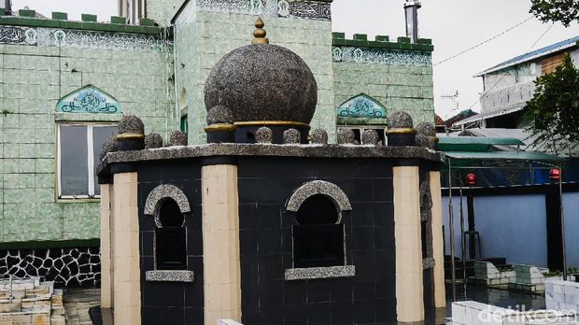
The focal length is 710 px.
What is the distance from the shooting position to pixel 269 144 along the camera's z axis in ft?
39.5

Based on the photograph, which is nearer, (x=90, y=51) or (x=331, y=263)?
(x=331, y=263)

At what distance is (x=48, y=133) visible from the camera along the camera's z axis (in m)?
18.3

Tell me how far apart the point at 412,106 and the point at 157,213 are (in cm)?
1146

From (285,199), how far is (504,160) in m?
6.74

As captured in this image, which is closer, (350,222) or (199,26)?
(350,222)

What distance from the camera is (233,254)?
11.7 m

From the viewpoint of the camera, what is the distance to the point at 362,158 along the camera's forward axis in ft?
41.8

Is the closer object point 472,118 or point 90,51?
point 90,51

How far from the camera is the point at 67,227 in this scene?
60.1ft

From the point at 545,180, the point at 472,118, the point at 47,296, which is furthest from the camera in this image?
the point at 472,118

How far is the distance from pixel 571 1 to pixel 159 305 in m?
11.5

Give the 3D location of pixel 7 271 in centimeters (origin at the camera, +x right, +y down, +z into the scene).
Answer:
(-700, 271, 1766)

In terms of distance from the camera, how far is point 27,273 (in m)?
17.8

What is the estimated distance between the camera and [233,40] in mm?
18312

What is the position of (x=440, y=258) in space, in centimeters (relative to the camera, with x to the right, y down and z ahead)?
(301, 191, 1419)

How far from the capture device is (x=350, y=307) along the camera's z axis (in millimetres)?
12523

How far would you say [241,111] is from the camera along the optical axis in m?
13.4

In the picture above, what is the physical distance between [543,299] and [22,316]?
11003mm

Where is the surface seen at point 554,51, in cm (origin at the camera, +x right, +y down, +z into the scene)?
(1260, -527, 3378)

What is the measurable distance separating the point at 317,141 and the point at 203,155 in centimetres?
218

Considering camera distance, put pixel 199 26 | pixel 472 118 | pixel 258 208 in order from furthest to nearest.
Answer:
pixel 472 118
pixel 199 26
pixel 258 208

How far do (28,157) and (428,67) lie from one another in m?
12.1
